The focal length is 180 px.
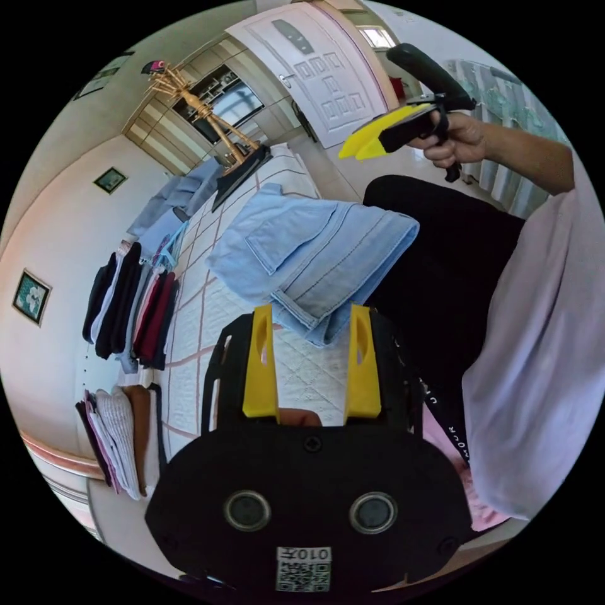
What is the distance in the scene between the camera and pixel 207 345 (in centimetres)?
40.2

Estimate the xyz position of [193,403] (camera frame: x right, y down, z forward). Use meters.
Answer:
(-0.289, 0.248, 0.370)

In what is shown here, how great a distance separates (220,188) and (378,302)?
3.860 feet

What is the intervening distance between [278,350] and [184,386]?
0.368 metres

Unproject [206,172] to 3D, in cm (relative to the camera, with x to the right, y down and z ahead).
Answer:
(-217.3, -304.0, 285.0)

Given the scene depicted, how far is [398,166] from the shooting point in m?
1.198

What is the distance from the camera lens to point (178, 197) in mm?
2473

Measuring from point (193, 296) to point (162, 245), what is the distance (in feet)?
3.292

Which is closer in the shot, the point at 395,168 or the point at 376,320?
the point at 376,320

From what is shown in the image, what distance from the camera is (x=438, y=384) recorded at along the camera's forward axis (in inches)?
8.40

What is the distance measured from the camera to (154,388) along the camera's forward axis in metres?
0.483

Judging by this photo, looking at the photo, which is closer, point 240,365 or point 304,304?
point 240,365

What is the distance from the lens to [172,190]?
98.05 inches

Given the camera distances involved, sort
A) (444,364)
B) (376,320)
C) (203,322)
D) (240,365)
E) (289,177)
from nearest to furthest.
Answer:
1. (240,365)
2. (376,320)
3. (444,364)
4. (203,322)
5. (289,177)

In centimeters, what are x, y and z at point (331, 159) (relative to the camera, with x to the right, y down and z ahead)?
(34.0, -186.7, 171.2)

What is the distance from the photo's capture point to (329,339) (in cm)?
24.3

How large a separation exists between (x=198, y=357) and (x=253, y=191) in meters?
0.651

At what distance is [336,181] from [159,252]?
1.699 meters

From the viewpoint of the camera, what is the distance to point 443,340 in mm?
221

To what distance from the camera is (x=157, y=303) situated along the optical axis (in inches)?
22.39

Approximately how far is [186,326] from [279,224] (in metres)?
0.438

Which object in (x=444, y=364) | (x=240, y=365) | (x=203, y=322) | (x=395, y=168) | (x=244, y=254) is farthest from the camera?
(x=395, y=168)

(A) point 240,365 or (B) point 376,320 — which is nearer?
(A) point 240,365
